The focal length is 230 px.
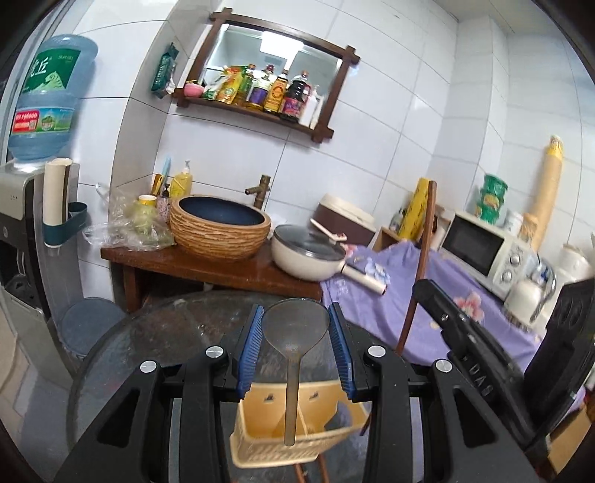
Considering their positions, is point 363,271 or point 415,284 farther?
point 363,271

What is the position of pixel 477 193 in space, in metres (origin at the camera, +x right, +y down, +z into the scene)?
(0.969, -0.304, 0.916)

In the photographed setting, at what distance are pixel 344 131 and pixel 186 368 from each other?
3.896 ft

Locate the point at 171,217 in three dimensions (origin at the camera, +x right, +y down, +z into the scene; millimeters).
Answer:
(-424, -111, 684)

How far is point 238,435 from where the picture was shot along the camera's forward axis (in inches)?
7.50

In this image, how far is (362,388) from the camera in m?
0.06

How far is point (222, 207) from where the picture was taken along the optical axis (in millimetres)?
940

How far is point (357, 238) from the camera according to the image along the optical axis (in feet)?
3.29

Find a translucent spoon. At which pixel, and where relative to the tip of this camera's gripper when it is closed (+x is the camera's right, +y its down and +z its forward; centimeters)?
[296, 334], offset (0.0, 1.1, -1.3)

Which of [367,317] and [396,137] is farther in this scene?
[396,137]

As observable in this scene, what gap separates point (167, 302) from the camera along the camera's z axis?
1.576ft

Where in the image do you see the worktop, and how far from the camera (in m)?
(167, 334), 0.398 m

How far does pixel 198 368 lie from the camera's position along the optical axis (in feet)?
0.23

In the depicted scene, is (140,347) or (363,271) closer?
(140,347)

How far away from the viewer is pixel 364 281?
784 millimetres

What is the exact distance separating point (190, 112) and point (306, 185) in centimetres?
67.7

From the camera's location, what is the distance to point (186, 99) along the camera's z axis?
74.9cm

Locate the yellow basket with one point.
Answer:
(298,438)

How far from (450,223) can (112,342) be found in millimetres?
1318

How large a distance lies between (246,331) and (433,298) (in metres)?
0.13
